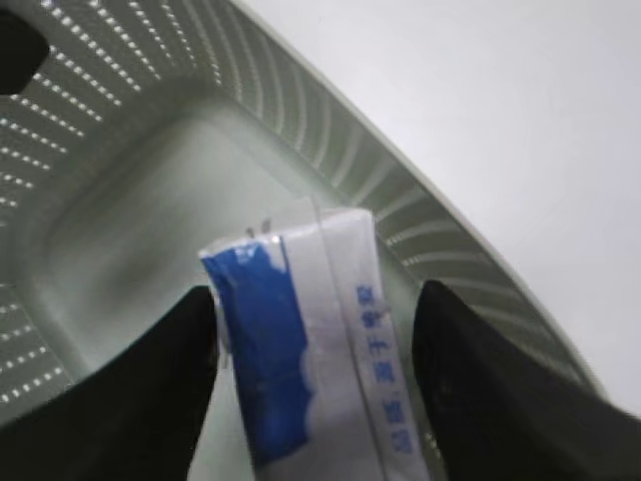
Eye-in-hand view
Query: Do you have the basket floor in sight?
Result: yes
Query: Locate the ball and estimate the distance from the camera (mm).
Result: I can't spot any ball.
